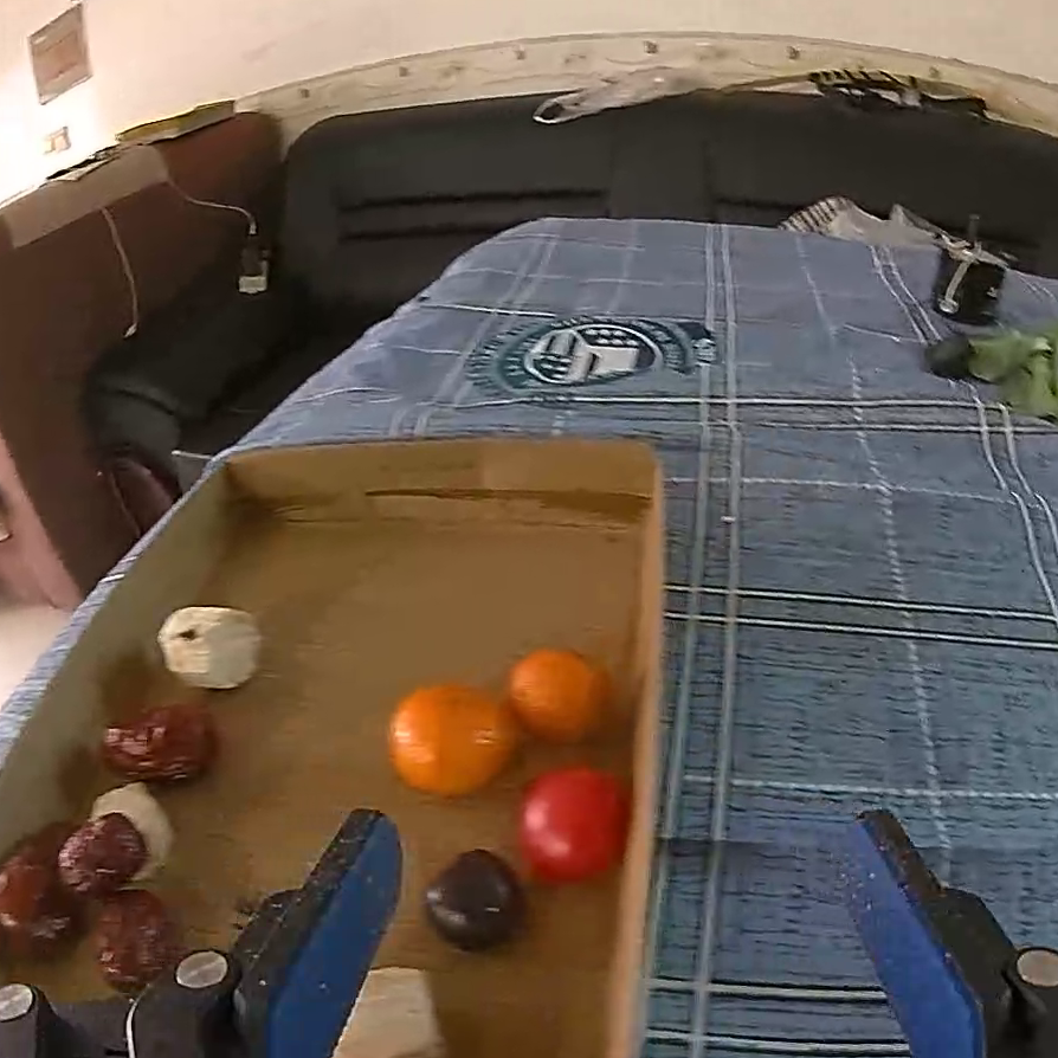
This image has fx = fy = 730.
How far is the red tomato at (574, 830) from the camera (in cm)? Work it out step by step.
Real size ~ 3.0 cm
Opposite edges: (574, 767), (574, 882)
Size in the image = 882 - 767 = 115 px
Distance = focal length * real size / size in the image = 730 * 3.0 / 115 = 19.0 cm
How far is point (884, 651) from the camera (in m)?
0.255
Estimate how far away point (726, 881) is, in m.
0.195
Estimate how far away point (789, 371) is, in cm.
40.5
